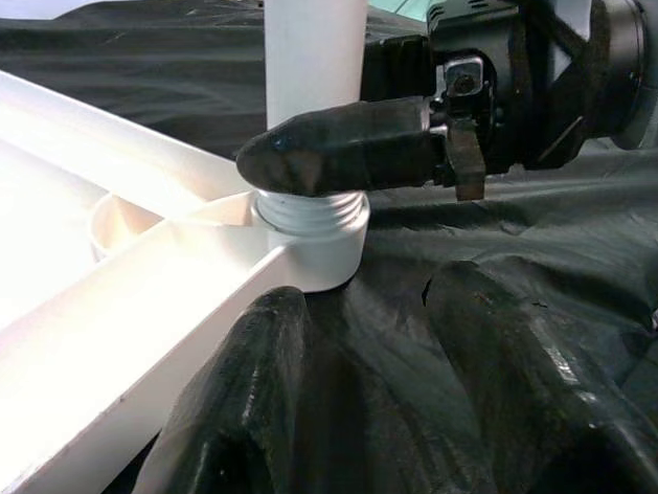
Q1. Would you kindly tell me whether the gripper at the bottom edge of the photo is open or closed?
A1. It is open, with a gap between its two fingers.

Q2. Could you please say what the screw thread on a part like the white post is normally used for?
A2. It is normally used to fasten one part to another by twisting.

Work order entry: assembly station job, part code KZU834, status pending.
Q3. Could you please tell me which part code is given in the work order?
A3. Part code KZU834

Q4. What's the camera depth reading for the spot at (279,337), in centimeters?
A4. 7.5 centimeters

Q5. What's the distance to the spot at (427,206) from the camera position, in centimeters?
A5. 21.6 centimeters

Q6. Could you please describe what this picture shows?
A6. A black robotic gripper reaches across a white cylindrical post that is screwed into a white frame, with wrinkled black sheeting behind it and two dark fingers in the foreground.

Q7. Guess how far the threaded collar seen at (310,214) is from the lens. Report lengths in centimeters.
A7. 14.2 centimeters

